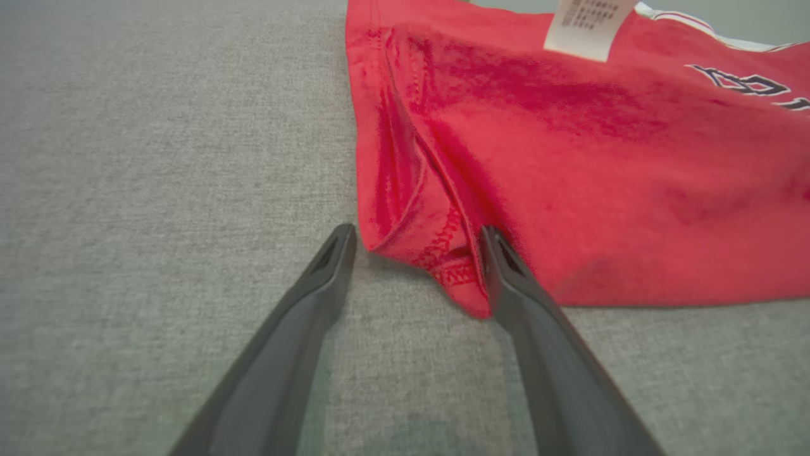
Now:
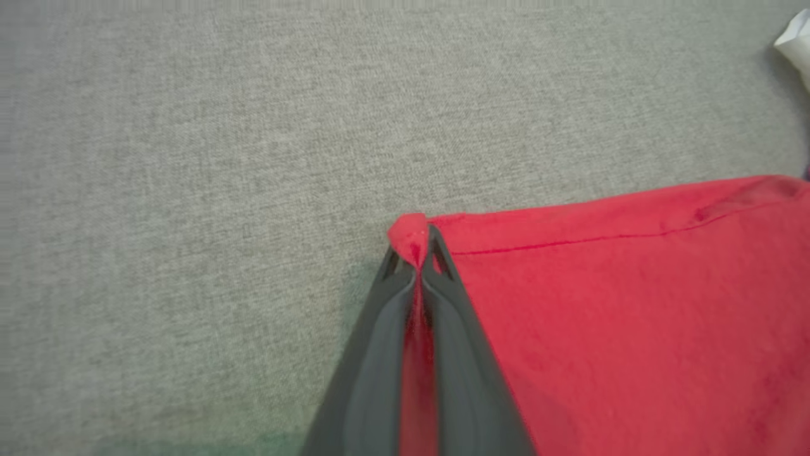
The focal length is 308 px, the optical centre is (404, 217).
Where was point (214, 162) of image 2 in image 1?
[280, 57]
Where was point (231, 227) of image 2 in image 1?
[281, 80]
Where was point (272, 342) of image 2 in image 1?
[287, 128]
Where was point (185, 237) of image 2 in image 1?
[251, 81]
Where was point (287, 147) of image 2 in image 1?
[327, 57]
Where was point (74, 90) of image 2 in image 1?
[210, 27]
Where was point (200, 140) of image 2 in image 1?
[276, 49]
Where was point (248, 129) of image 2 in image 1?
[305, 48]
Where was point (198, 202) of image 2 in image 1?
[265, 70]
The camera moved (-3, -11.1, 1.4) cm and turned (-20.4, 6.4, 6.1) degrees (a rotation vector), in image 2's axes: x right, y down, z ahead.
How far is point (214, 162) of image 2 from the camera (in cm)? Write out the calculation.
Match in image 1: (280, 57)
Lens distortion: small
Without the rotation = (280, 57) rotated by (20.4, -6.4, -6.1) degrees = (158, -119)
Parallax in y = -119 - 162 = -281 px
Pixels from centre = -119 - 217 = -336 px
Depth = (focal length · move down - pixels from centre · move ahead) / parallax = (308 · (-11.1) - (-336) · 1.4) / (-281) = (-3418.8 - (-470.4)) / (-281) = -2948.4 / (-281) = 10.5 cm
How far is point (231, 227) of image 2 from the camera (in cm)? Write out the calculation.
Match in image 1: (281, 80)
Lens distortion: small
Without the rotation = (281, 80) rotated by (20.4, -6.4, -6.1) degrees = (170, -78)
Parallax in y = -78 - 227 = -305 px
Pixels from centre = -78 - 217 = -295 px
Depth = (focal length · move down - pixels from centre · move ahead) / parallax = (308 · (-11.1) - (-295) · 1.4) / (-305) = (-3418.8 - (-413)) / (-305) = -3005.8 / (-305) = 9.9 cm
